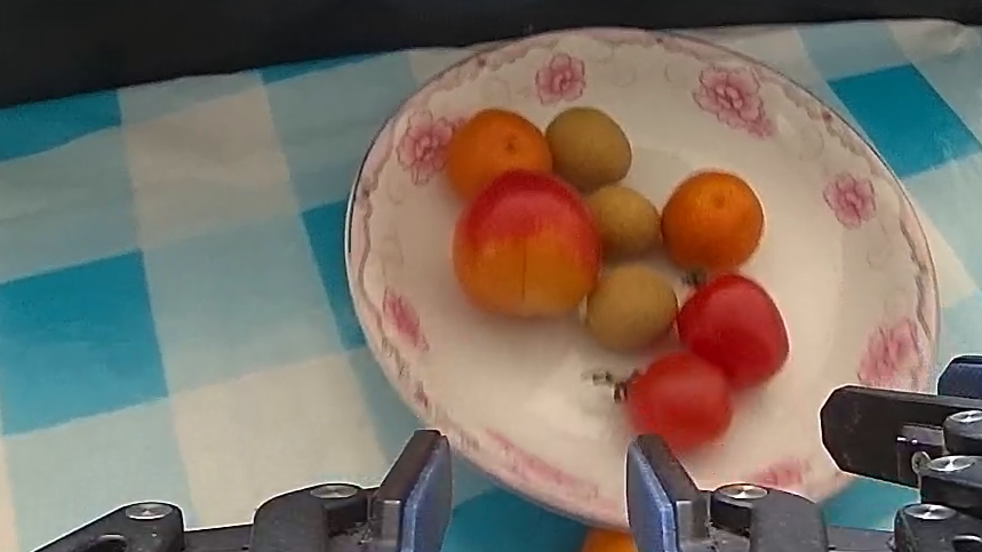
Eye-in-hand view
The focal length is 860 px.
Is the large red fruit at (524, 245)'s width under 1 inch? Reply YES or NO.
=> NO.
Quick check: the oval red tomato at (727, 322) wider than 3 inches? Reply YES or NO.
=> NO.
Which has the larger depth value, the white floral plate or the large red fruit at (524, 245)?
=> The white floral plate.
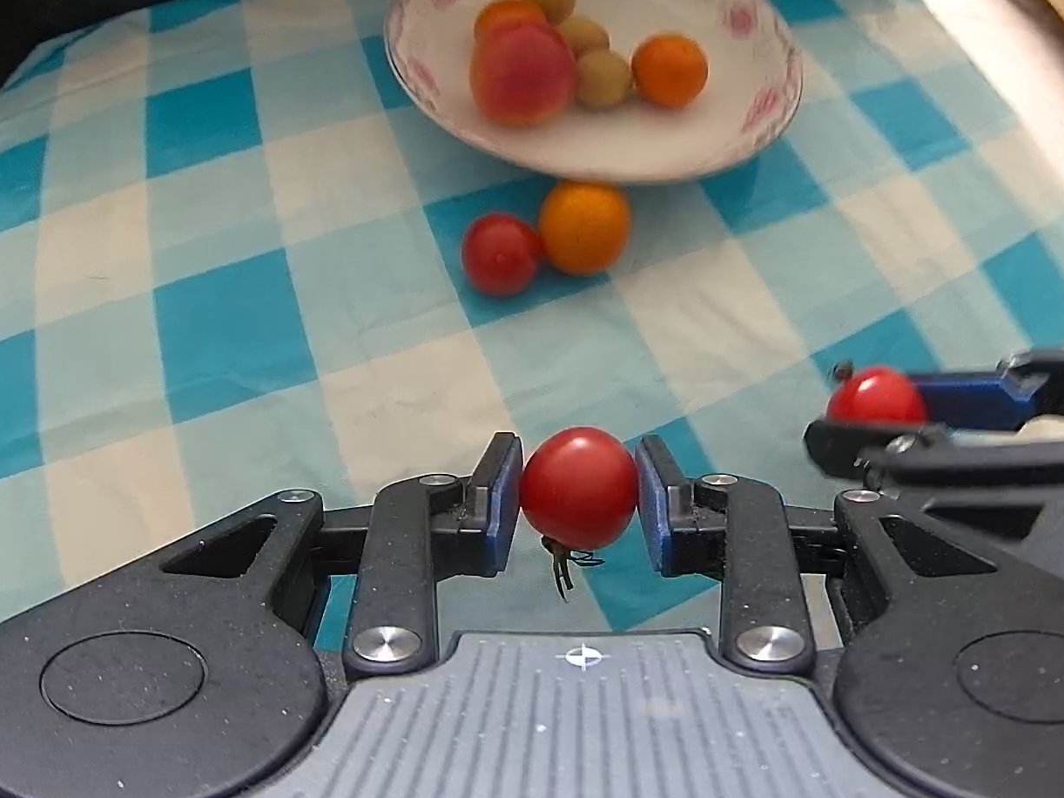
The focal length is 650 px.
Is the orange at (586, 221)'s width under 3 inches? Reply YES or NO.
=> YES.
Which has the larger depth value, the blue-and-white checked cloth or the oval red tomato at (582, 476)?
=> The blue-and-white checked cloth.
